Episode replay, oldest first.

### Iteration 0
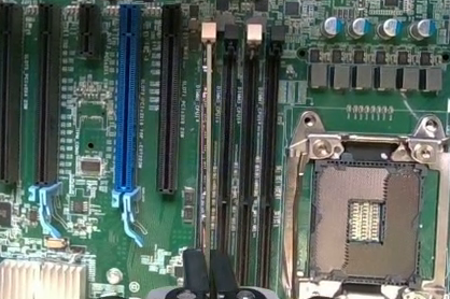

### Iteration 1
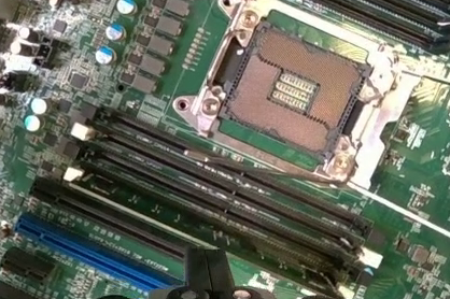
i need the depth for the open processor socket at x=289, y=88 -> about 21.0 centimeters
